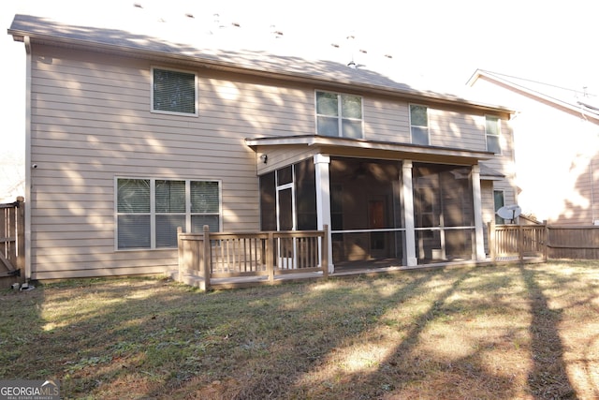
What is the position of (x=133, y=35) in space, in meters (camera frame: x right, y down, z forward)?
(-3.93, -3.90, 10.31)

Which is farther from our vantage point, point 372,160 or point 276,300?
point 372,160

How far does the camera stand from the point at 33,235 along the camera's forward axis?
327 inches

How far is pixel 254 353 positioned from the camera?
362 cm

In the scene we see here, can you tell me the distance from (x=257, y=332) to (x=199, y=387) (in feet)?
4.51

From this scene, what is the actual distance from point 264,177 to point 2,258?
537 cm

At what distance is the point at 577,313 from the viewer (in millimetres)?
4895

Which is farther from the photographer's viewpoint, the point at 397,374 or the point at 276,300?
the point at 276,300

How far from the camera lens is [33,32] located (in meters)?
8.28

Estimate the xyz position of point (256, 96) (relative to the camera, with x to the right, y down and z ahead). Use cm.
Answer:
(-104, -253, 1062)

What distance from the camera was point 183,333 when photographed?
4289 millimetres

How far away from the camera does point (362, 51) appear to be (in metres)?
15.8

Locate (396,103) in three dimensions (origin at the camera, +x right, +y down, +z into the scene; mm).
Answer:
(2761, -2748, 12414)

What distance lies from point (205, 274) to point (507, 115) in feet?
39.4

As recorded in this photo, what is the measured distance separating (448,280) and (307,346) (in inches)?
189

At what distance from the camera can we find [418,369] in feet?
10.5

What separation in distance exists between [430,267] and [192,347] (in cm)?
685

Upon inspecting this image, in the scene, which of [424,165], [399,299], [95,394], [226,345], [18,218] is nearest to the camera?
[95,394]

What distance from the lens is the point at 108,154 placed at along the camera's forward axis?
356 inches

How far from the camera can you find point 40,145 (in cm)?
849

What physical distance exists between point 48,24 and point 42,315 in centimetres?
669

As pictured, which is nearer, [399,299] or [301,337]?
[301,337]

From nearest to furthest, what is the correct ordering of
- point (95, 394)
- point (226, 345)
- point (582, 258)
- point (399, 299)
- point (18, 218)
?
point (95, 394)
point (226, 345)
point (399, 299)
point (18, 218)
point (582, 258)
